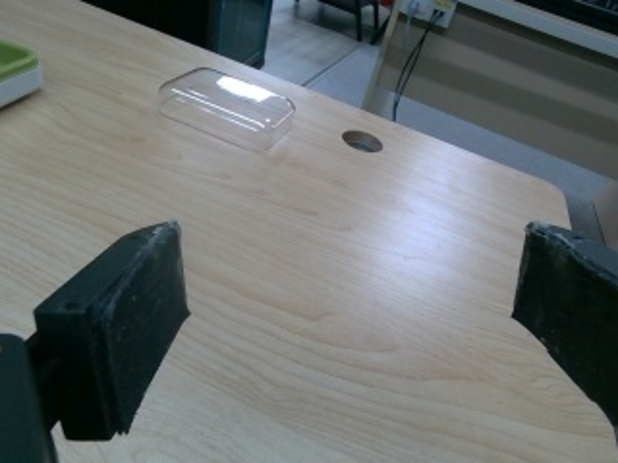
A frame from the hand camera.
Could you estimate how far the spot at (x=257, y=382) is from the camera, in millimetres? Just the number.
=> 249
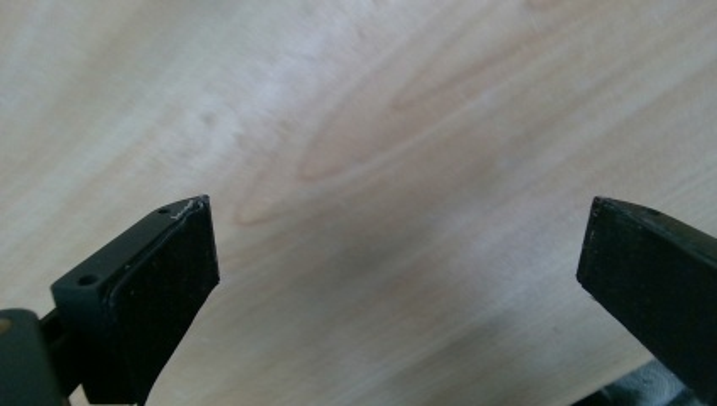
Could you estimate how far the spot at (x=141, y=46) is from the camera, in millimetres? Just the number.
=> 121
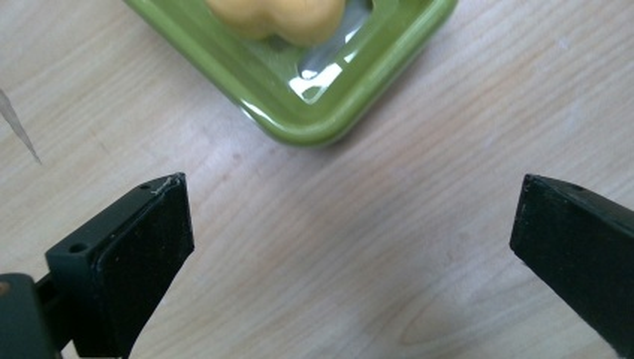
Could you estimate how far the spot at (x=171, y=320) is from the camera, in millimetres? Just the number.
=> 172
